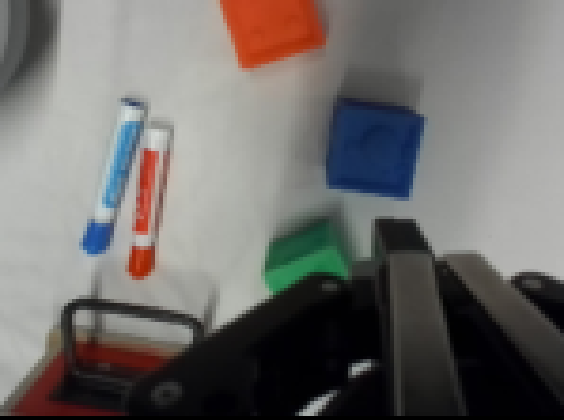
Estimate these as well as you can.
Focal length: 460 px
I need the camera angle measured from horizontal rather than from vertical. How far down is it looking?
72°
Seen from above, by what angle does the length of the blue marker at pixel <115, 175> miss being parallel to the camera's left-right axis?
70°
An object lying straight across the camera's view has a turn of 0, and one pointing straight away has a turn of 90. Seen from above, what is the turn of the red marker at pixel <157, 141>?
79°
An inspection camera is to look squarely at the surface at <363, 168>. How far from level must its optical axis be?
85°
